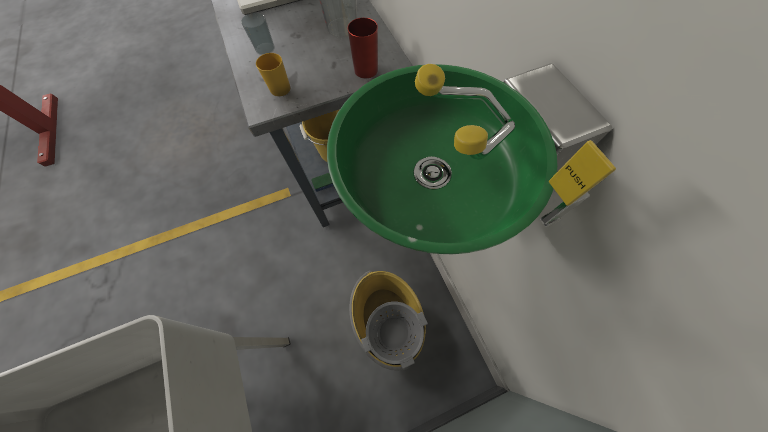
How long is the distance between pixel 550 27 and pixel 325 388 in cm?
144.5

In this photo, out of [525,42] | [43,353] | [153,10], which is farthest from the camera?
[153,10]

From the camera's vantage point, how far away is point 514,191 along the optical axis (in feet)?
1.373

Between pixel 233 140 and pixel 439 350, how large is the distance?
172.6 centimetres

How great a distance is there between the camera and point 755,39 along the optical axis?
0.251 metres

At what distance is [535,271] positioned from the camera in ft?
2.286

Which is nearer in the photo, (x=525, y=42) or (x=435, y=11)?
(x=525, y=42)

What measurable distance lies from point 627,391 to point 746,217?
431 millimetres

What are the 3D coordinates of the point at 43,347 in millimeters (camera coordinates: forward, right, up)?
(1373, -1616, -624)

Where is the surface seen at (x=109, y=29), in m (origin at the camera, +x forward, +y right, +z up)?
(2.322, -2.202, 1.496)

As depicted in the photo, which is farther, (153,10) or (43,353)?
(153,10)

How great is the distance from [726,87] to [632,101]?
0.086 metres

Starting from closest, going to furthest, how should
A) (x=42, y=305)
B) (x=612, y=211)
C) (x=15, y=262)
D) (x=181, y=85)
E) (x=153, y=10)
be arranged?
(x=612, y=211) < (x=42, y=305) < (x=15, y=262) < (x=181, y=85) < (x=153, y=10)

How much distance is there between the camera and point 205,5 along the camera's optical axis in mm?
2431

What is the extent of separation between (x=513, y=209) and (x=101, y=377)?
1094 mm

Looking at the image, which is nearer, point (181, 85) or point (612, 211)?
point (612, 211)

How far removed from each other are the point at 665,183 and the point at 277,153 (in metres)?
1.801

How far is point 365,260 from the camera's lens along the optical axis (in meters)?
1.521

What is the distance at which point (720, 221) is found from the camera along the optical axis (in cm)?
32.2

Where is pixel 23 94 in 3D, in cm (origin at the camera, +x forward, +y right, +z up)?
(204.5, -254.8, 85.9)

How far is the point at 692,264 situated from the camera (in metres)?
0.365

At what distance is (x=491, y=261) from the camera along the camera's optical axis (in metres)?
0.903

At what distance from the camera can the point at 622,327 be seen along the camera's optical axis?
0.509 m
